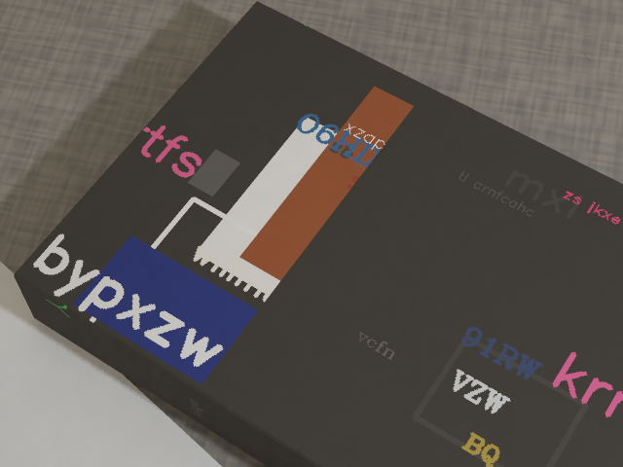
Find the distance between the spot at [307, 91] and the camera. No need to be exact. Write numbers in words.
forty-five centimetres
How far back from the lens is the spot at [505, 197]? No need to be exact. Write numbers in words.
forty-three centimetres
70 centimetres: is the spot at [511, 179] farther than that from the camera? True or false?
false
From the camera, how far is the spot at [334, 266]? No need to be exact. Write numbers in words.
forty-one centimetres
Tell me the distance from the viewpoint to the spot at [259, 88]. No need to be exact. Write numbers in words.
forty-five centimetres
